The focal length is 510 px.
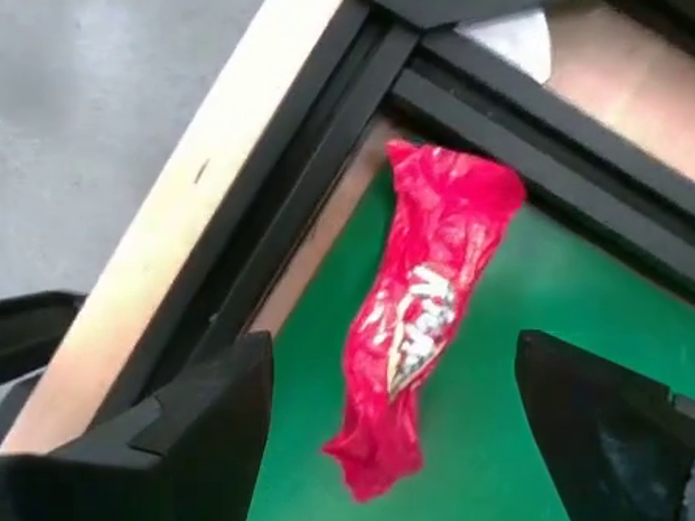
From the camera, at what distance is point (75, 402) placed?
129 mm

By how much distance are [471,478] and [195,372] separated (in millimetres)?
93

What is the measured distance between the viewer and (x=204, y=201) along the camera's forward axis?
0.13m

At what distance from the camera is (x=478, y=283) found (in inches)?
5.45

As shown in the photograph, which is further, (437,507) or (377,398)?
(437,507)

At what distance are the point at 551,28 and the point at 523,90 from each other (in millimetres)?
21

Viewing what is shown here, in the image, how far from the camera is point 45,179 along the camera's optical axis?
58.6 cm

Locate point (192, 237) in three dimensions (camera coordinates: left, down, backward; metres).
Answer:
(0.039, -0.006, -0.128)

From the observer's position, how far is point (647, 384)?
0.08 metres

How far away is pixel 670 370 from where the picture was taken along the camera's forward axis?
0.14 metres

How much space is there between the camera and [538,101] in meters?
0.12

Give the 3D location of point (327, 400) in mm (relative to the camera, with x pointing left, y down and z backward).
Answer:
(6, 39, -142)

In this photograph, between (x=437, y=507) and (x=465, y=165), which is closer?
(x=465, y=165)

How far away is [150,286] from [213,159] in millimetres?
36

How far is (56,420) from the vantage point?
0.13 metres

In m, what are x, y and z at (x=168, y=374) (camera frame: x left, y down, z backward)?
(0.047, 0.030, -0.133)

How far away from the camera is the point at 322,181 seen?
0.420 feet

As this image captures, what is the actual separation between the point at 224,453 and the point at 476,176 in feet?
0.27

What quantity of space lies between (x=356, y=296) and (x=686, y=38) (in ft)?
0.35

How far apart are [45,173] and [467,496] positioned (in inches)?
24.10
